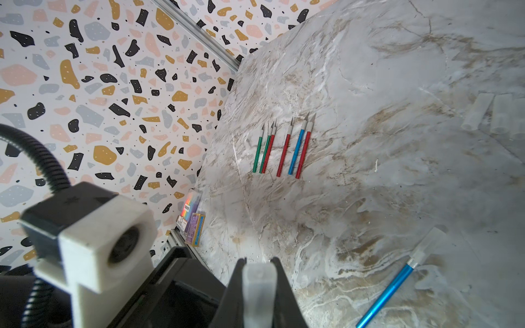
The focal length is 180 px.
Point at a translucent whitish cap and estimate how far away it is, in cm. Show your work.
Position in the image: (425, 247)
Endpoints: (410, 265), (441, 230)
Size in the image = sqrt((441 - 410)^2 + (265 - 230)^2) = 47 px
Real size: about 4.7 cm
Depth = focal length * real size / size in the image = 180 * 4.7 / 47 = 18.0 cm
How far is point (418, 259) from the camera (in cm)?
19.7
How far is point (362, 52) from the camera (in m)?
0.352
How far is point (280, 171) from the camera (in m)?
0.403
